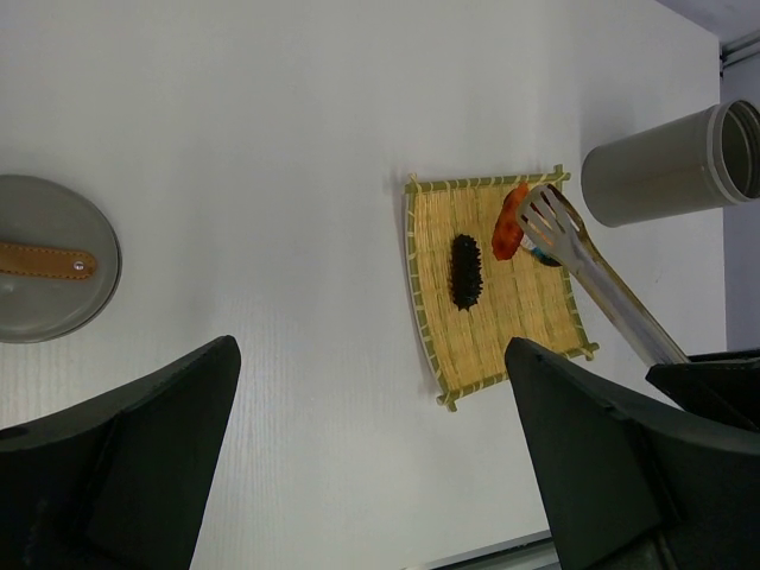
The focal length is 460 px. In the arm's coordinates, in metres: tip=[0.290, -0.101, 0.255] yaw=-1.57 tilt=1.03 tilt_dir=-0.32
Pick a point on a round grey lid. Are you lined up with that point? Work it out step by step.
Round grey lid: pixel (43, 214)
Where the gripper would land if lowered straight down: (231, 336)
Gap right in the image ≈ -0.125 m
Gap up in the image ≈ 0.079 m
Image right, in the arm's axes = (cos(yaw), sin(yaw)) = (cos(-1.57), sin(-1.57)) = (0.001, -1.000)
Image up, in the arm's axes = (-sin(yaw), cos(yaw)) = (1.000, 0.001)
Move = gap right × image right + gap up × image up = -0.125 × (0.001, -1.000) + 0.079 × (1.000, 0.001) = (0.079, 0.125) m
New position = tip + move = (0.290, -0.101) + (0.079, 0.125) = (0.369, 0.024) m
Length of the move = √(0.079² + 0.125²) = 0.148 m
Lined up (within 0.02 m)? 0.148 ≥ 0.02, so no
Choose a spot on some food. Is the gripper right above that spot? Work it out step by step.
Food: pixel (507, 232)
Where the gripper would land if lowered straight down: (231, 336)
Gap right in the image ≈ 0.248 m
Gap up in the image ≈ 0.102 m
Image right, in the arm's axes = (cos(yaw), sin(yaw)) = (cos(-1.57), sin(-1.57)) = (0.001, -1.000)
Image up, in the arm's axes = (-sin(yaw), cos(yaw)) = (1.000, 0.001)
Move = gap right × image right + gap up × image up = 0.248 × (0.001, -1.000) + 0.102 × (1.000, 0.001) = (0.102, -0.248) m
New position = tip + move = (0.290, -0.101) + (0.102, -0.248) = (0.392, -0.349) m
Length of the move = √(0.102² + (-0.248)²) = 0.268 m
Lined up (within 0.02 m)? 0.268 ≥ 0.02, so no
